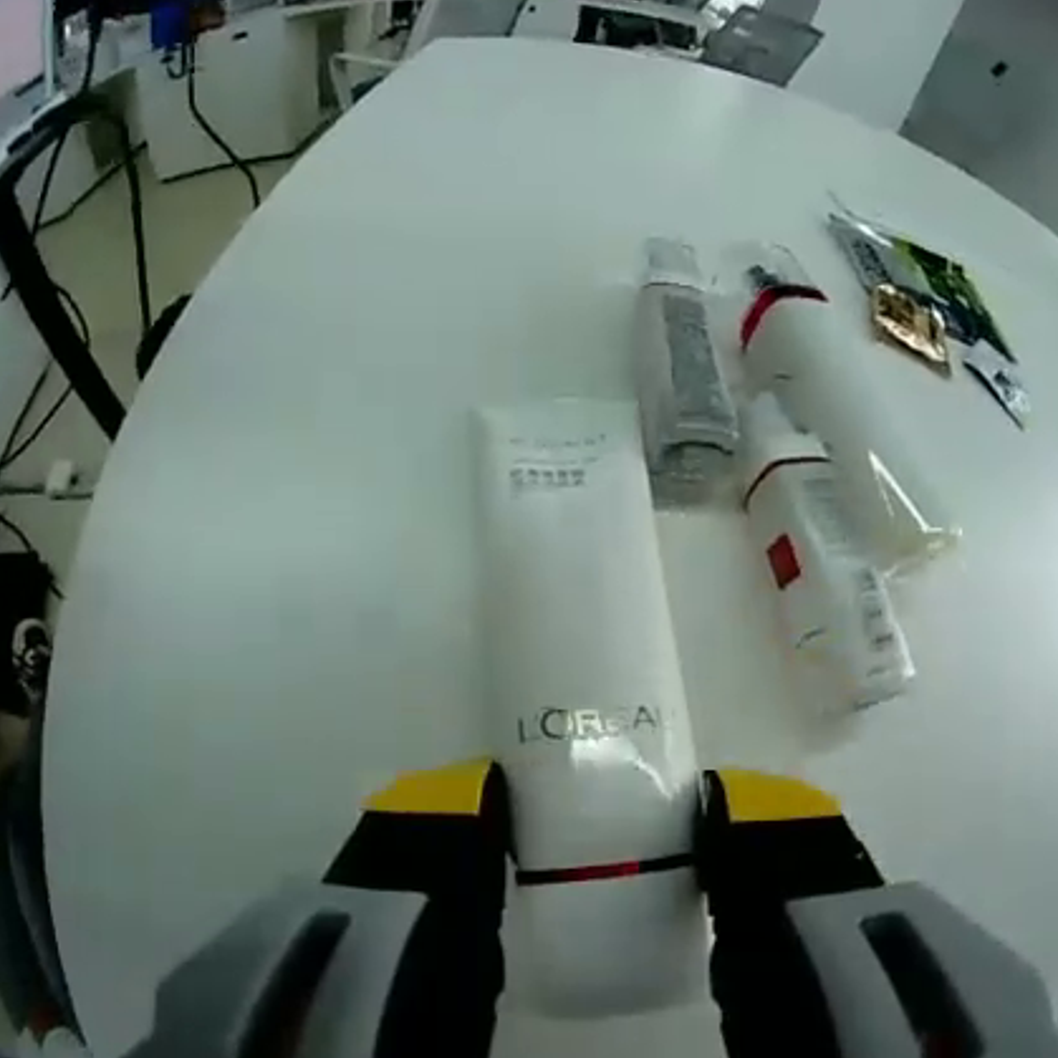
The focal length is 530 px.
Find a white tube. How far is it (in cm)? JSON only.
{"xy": [589, 705], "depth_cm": 11.1}
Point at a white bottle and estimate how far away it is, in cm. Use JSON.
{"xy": [842, 635], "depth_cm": 14.5}
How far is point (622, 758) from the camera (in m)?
0.105
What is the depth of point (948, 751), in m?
0.157
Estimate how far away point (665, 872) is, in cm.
9.3
